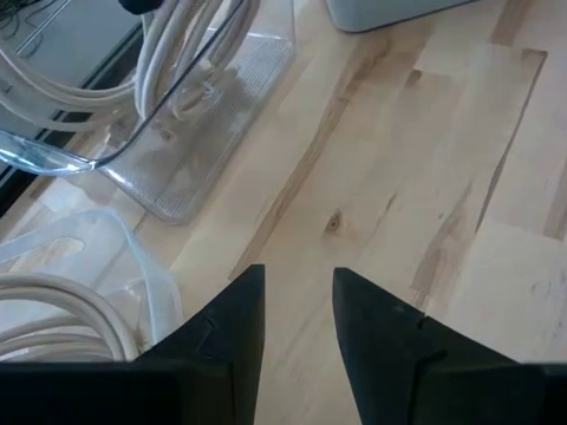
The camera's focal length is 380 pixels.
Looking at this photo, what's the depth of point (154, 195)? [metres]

Point (154, 195) sits about 0.309 metres away.

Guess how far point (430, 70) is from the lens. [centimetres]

Approximately 31.6 centimetres.

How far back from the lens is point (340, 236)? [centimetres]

Looks like 26.0 centimetres.

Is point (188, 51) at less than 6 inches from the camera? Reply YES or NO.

NO.

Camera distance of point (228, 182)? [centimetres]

Close to 30.1 centimetres.

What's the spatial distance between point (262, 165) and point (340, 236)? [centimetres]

8.7 centimetres

